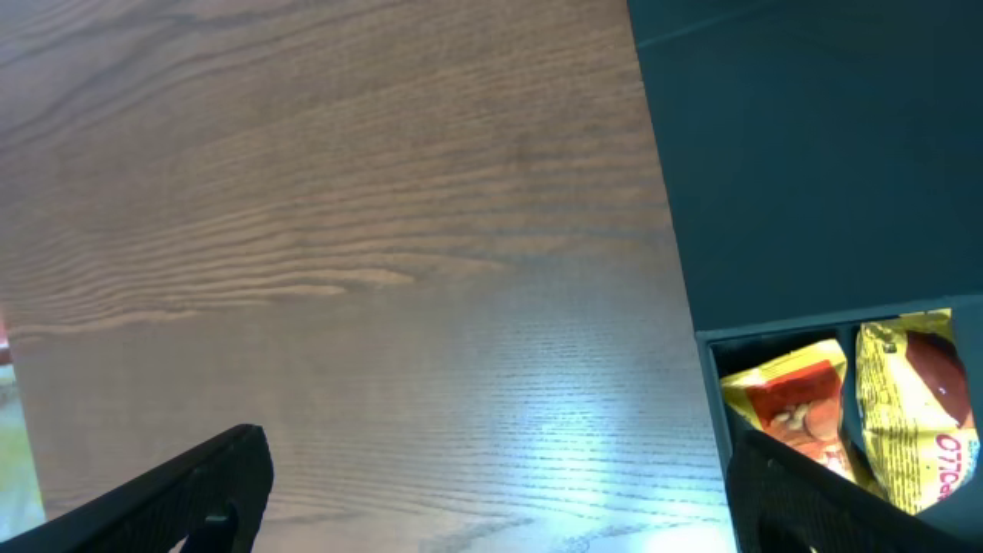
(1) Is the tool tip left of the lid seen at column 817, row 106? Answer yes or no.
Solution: Yes.
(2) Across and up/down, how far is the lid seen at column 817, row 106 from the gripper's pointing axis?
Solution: Right: 15.9 cm; up: 4.0 cm.
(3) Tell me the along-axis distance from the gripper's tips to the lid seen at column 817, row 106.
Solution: ~18.5 cm.
